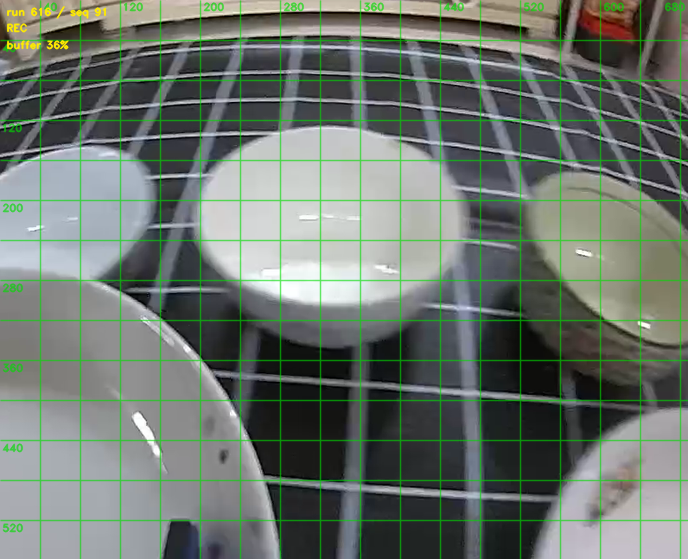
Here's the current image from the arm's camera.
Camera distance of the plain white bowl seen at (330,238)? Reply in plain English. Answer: Looks like 26.4 centimetres.
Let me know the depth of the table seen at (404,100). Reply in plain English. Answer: I'd estimate 38.5 centimetres.
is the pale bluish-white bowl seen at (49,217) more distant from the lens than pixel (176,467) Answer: Yes.
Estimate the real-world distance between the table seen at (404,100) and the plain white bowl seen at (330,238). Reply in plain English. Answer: 17.6 centimetres or so.
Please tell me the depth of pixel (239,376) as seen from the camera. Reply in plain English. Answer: Roughly 22.8 centimetres.
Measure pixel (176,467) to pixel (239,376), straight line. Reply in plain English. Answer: About 10.2 centimetres apart.
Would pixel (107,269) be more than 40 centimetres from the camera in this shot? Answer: No.
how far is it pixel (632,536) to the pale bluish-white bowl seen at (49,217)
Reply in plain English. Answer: I'd say 31.8 centimetres.
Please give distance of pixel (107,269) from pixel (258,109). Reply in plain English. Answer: It's about 21.3 centimetres.
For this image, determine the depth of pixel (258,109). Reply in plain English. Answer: About 37.0 centimetres.
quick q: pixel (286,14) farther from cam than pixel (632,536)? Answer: Yes.
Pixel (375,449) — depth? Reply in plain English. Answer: It's about 20.9 centimetres away.
